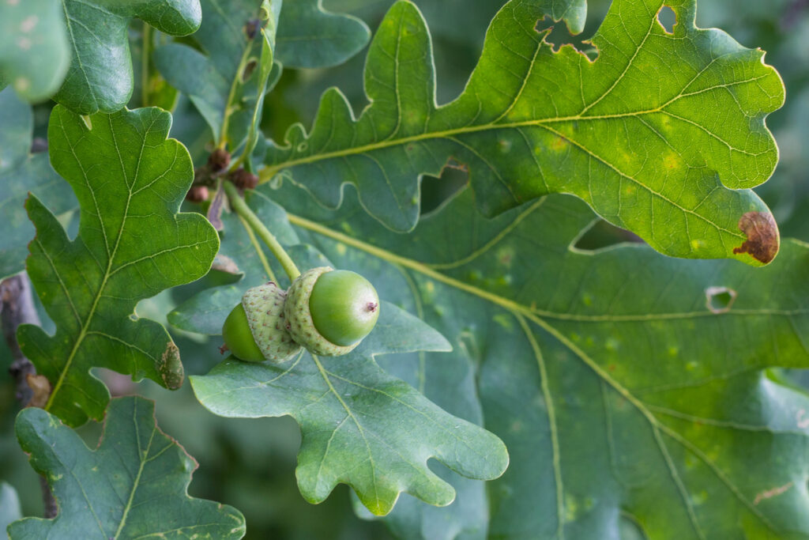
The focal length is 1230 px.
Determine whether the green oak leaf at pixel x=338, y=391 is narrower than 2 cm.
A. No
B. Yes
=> A. No
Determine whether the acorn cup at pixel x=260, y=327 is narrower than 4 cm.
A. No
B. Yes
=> B. Yes
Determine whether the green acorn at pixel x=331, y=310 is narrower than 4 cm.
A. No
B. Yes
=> B. Yes
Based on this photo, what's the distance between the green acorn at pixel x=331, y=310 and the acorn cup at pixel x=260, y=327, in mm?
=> 17 mm
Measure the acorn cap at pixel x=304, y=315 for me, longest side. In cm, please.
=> 1.6 cm
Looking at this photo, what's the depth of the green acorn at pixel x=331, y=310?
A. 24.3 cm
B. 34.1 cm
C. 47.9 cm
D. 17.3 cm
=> A. 24.3 cm
